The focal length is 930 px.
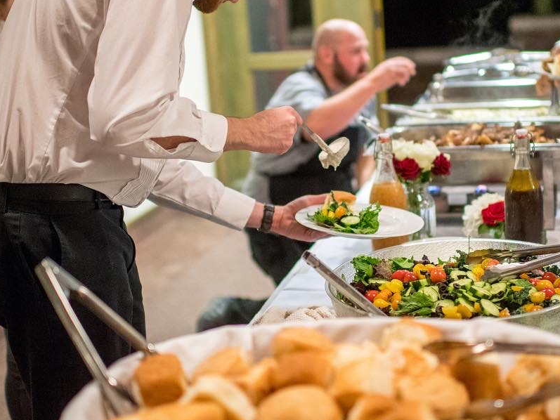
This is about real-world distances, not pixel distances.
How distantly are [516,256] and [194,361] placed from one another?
2.63ft

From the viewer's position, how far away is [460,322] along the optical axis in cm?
89

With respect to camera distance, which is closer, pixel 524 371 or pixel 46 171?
pixel 524 371

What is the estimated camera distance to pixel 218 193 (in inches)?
66.0

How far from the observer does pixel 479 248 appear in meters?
1.58

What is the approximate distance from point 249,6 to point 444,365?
15.8 feet

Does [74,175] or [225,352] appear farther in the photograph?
[74,175]

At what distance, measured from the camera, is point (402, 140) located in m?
2.32

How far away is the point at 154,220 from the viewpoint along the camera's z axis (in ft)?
16.5

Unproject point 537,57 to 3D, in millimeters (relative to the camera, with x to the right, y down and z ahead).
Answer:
(1103, -654, 3910)

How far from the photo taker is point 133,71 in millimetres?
1200

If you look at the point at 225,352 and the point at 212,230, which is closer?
the point at 225,352

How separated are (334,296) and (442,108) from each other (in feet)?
5.48

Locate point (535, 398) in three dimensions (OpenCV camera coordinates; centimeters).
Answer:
(21, 15, 75)

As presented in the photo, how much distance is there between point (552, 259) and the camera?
1399mm

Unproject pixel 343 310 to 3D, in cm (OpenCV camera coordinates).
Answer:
(9, 14, 130)

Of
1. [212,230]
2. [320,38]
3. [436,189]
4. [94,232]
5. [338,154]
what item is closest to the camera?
[94,232]

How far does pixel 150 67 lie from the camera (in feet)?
3.94

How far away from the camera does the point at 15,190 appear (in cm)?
143

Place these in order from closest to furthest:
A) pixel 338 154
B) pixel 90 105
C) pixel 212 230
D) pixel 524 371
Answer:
pixel 524 371 → pixel 90 105 → pixel 338 154 → pixel 212 230

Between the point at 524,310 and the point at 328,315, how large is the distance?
0.34m

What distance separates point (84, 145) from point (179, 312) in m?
2.37

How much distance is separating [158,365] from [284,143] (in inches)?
26.1
